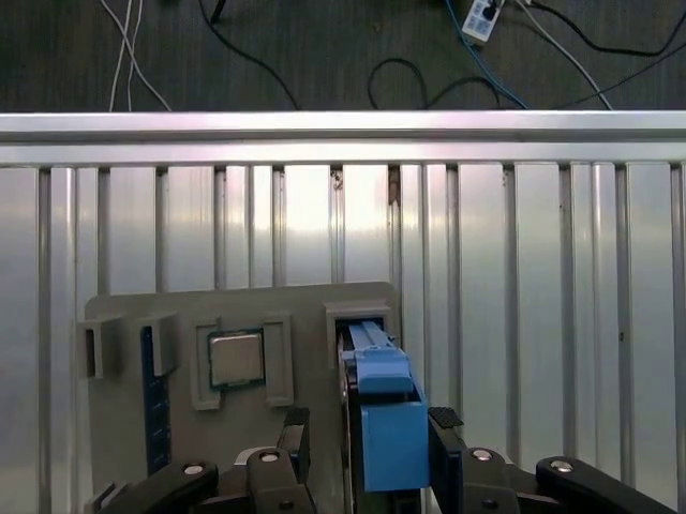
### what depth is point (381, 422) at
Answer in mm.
131 mm

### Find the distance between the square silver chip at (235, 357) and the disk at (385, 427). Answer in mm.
162 mm

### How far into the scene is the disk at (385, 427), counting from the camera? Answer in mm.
131 mm

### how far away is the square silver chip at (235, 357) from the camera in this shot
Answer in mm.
271 mm

